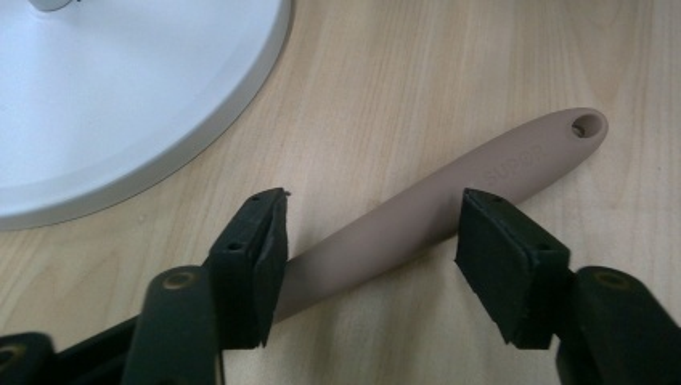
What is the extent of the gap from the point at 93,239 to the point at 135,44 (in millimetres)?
80

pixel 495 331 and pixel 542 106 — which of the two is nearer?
pixel 495 331

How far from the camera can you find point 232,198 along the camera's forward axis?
126 mm

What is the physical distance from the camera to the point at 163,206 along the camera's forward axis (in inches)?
4.95

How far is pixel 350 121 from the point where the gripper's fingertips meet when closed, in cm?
4.1

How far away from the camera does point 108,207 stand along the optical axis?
126 millimetres

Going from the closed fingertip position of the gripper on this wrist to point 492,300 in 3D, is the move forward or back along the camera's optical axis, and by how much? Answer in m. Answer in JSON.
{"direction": "back", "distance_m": 0.034}

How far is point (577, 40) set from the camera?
14.5cm

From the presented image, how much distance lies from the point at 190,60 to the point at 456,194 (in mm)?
113

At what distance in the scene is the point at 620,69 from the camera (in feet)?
0.46

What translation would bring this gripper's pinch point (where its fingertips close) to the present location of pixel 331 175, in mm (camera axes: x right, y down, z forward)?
(-13, -13, 15)

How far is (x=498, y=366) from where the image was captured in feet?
0.34

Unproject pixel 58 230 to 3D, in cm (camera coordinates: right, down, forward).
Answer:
(-10.1, 1.4, 12.4)

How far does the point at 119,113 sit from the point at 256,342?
0.350ft

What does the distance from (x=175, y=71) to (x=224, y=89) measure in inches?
0.91

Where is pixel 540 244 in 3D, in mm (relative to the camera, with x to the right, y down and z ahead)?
(39, 10, 67)

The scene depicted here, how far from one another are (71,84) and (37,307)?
0.08 m

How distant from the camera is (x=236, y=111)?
134 mm

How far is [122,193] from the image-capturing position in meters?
0.12

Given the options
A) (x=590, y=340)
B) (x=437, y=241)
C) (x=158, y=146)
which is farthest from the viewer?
(x=158, y=146)

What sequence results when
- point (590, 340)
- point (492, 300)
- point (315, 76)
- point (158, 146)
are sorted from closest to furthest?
point (590, 340) → point (492, 300) → point (158, 146) → point (315, 76)

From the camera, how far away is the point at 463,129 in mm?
132

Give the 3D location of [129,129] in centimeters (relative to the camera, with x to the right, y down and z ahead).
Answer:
(-7.6, -2.3, 12.6)

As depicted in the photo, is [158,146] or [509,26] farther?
[509,26]

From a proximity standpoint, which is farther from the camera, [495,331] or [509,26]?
[509,26]

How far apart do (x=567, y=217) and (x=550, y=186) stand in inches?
0.47

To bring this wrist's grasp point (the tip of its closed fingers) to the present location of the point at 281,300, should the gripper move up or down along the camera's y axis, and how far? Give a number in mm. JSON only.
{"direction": "down", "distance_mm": 23}
